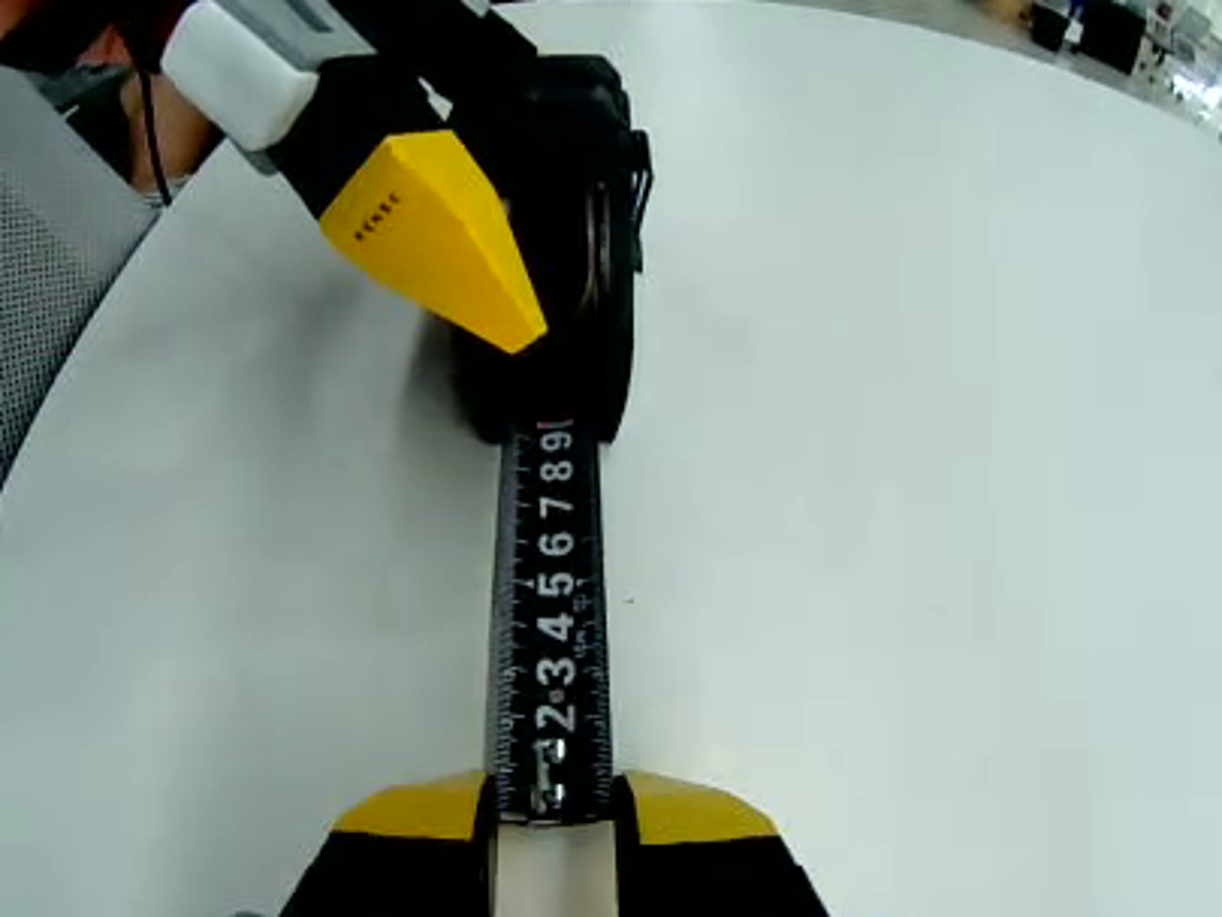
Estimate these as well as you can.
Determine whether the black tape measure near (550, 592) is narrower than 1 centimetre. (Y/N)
N

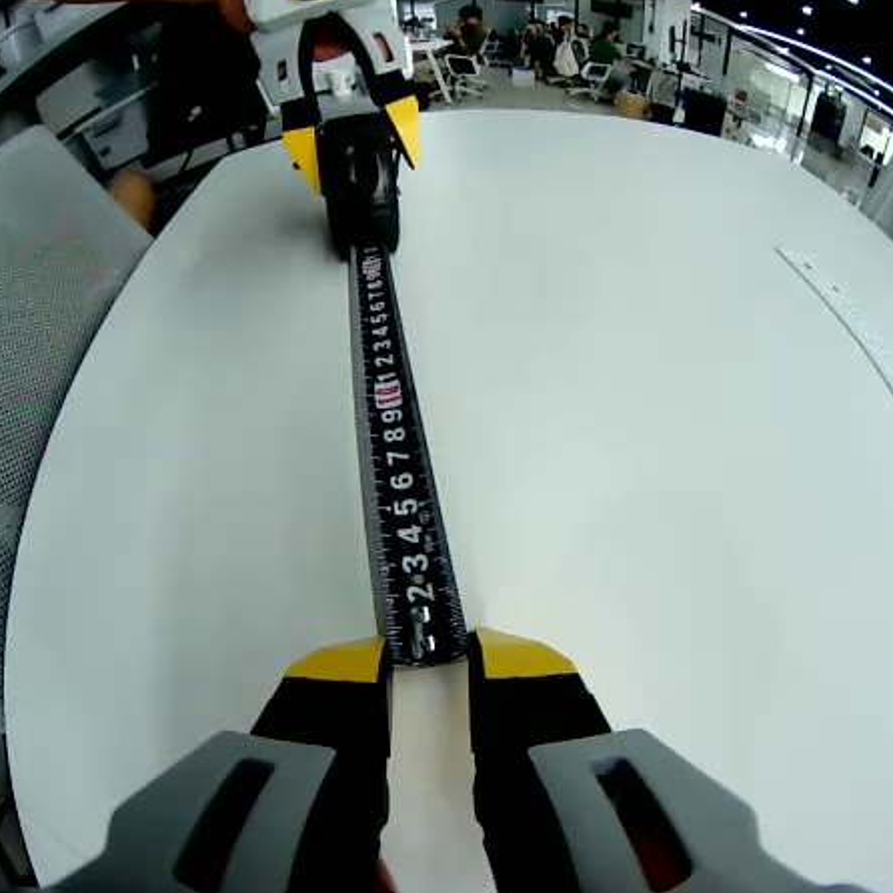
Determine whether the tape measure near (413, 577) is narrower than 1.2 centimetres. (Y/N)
N

